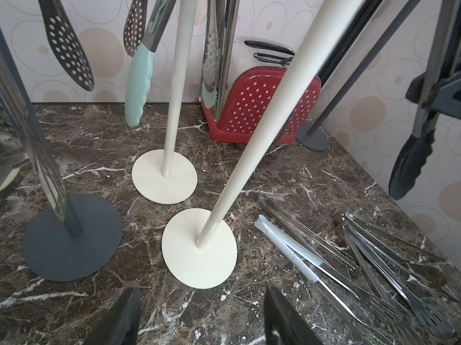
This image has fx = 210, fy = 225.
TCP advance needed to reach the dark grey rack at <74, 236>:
19.0cm.
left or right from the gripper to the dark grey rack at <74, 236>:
Left.
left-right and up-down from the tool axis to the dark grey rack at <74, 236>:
Left by 19.8cm, then down by 13.2cm.
